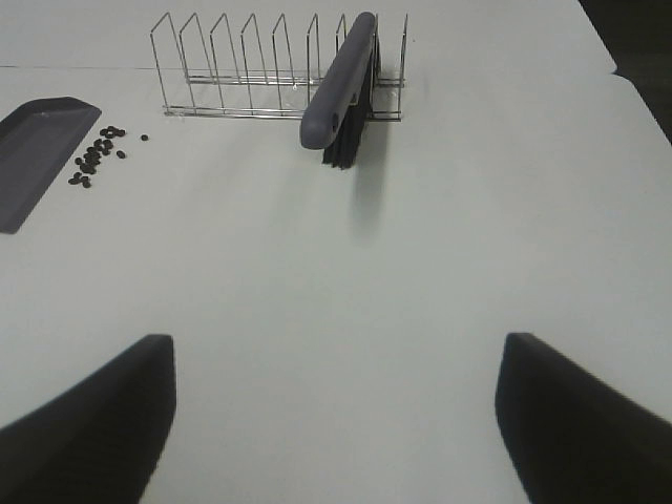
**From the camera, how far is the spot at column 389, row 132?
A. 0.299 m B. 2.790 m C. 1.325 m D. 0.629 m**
D. 0.629 m

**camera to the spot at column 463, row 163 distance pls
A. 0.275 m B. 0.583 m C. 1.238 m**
B. 0.583 m

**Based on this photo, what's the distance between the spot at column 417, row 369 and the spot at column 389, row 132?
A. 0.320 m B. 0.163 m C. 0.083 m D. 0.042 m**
A. 0.320 m

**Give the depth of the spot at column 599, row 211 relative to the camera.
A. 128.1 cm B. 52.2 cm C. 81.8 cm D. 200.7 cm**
B. 52.2 cm

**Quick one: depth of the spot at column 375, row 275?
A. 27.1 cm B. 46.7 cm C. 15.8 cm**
B. 46.7 cm

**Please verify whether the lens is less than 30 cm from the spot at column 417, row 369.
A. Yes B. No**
B. No

